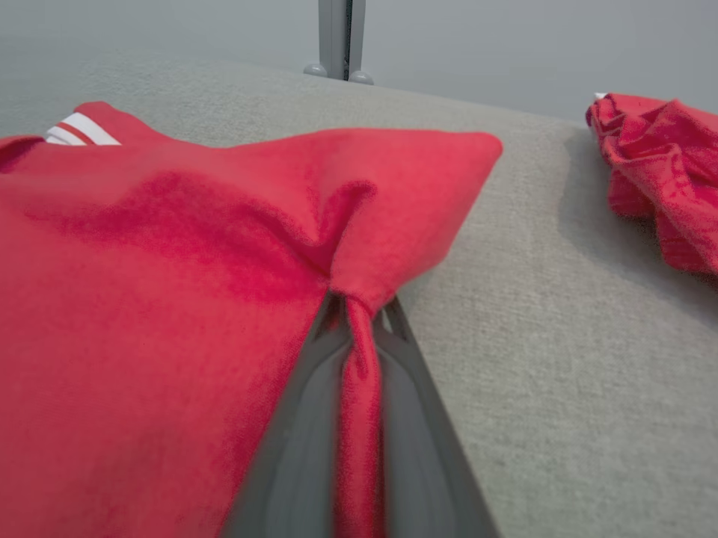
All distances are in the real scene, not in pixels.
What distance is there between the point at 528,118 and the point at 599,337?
187mm

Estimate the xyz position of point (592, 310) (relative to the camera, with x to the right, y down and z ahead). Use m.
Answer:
(0.097, 0.017, 0.149)

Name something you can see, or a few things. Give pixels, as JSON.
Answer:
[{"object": "garment", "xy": [355, 358]}]

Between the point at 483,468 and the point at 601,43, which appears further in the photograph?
the point at 601,43

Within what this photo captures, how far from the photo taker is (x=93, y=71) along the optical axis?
0.25 meters

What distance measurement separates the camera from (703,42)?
407mm

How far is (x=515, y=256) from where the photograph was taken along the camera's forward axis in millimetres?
164

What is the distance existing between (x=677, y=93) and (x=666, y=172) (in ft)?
1.57

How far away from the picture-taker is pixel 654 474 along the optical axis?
113mm

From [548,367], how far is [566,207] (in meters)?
0.10

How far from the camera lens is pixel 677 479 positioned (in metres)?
0.11

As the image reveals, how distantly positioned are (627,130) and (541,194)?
50 millimetres

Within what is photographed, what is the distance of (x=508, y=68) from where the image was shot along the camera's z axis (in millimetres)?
487

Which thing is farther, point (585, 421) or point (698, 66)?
point (698, 66)

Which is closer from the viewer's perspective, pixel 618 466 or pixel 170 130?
pixel 618 466

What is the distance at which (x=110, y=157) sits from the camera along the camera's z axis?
0.520 ft

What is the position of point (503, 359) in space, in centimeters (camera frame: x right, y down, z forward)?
(5.2, 3.3, 13.2)

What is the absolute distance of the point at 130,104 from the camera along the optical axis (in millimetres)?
219
